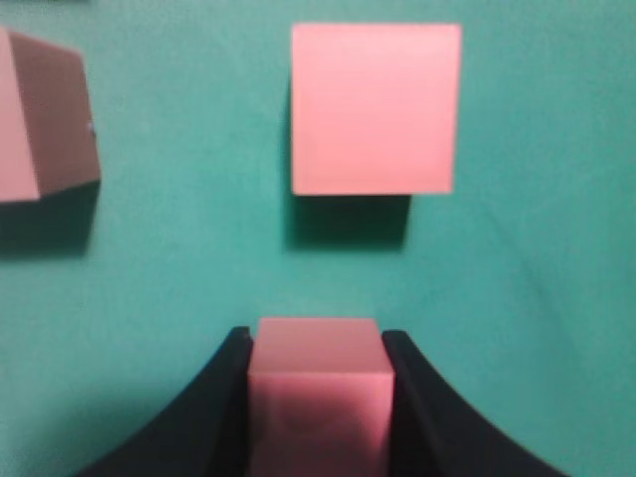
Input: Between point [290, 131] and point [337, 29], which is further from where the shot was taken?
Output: point [290, 131]
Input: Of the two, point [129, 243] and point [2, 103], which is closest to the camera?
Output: point [2, 103]
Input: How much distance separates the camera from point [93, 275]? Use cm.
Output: 12.3
